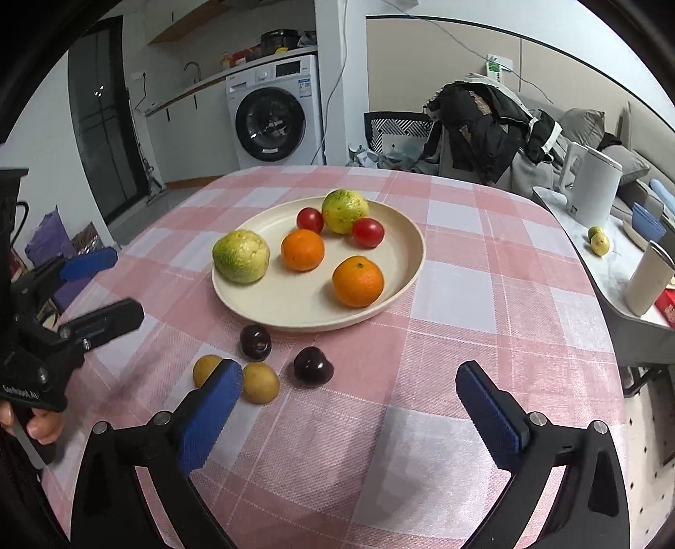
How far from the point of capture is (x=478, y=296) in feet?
0.747

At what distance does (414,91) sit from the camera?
1.430m

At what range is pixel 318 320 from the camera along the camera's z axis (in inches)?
8.41

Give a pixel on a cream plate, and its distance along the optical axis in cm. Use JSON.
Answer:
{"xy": [295, 313], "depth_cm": 22.0}

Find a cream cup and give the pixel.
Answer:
(648,279)

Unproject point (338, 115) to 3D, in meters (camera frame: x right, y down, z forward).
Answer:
(-0.066, -1.072, 1.311)

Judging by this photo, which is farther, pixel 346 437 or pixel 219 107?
pixel 219 107

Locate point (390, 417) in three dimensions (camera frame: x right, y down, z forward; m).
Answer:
(0.028, 0.084, 0.155)

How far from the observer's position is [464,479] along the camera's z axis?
0.118 m

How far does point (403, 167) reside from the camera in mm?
1639

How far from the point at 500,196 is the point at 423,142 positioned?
1.614 metres

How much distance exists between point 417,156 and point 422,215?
170.6cm

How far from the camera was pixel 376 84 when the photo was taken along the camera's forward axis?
1467mm

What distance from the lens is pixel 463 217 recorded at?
0.340 metres

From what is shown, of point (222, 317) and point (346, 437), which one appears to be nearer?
point (346, 437)

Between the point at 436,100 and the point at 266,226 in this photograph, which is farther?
the point at 436,100

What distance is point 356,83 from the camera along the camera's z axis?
1.314m

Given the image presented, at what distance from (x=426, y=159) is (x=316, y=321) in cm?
174.8

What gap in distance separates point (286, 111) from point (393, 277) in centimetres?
163.7

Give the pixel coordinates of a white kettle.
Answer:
(595, 186)
